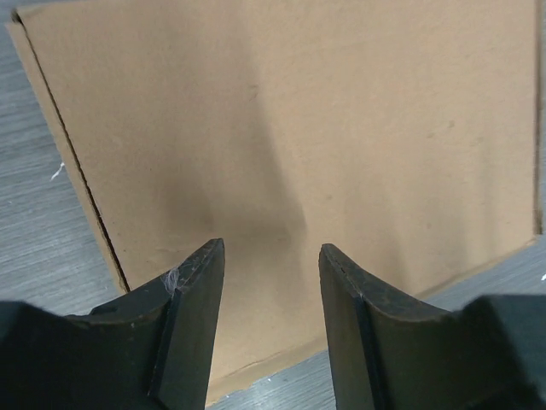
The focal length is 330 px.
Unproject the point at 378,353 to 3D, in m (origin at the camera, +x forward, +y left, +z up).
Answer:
(0.065, -0.021, -0.029)

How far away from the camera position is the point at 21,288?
19.4cm

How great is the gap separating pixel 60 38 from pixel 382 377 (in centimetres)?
17.8

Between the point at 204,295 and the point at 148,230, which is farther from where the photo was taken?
the point at 148,230

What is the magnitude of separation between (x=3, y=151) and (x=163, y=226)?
94 mm

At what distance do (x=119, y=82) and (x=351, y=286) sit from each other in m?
0.140

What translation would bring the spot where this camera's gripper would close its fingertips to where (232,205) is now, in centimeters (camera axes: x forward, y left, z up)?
(3.3, 2.0, 1.7)

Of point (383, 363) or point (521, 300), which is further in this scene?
point (383, 363)

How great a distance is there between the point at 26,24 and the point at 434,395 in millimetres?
191

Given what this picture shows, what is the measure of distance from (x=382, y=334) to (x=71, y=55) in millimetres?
169

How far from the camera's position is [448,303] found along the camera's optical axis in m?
0.308

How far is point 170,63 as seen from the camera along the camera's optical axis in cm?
16.0

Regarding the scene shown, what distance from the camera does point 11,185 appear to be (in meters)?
0.180

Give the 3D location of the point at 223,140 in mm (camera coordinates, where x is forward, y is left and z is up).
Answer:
(175, 26, 34)

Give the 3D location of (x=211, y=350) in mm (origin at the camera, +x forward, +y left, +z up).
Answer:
(121, 23, -53)

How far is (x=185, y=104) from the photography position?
166 millimetres

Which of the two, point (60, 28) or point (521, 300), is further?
point (60, 28)

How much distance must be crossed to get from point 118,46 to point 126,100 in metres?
0.024

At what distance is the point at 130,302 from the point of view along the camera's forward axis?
7.9 centimetres

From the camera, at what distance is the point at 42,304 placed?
0.199 meters

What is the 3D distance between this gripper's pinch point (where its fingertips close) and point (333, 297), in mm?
45

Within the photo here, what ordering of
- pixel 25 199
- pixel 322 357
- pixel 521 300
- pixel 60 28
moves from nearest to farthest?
pixel 521 300 → pixel 60 28 → pixel 25 199 → pixel 322 357

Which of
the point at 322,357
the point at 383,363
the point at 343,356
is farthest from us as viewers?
the point at 322,357

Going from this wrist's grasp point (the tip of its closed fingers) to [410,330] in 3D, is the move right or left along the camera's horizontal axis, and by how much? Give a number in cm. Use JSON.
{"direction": "right", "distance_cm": 2.3}

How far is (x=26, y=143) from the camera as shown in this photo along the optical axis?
6.99 inches

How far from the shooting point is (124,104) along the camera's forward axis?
160 mm

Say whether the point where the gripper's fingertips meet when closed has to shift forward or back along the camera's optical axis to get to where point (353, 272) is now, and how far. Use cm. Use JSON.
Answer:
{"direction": "back", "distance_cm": 4.6}
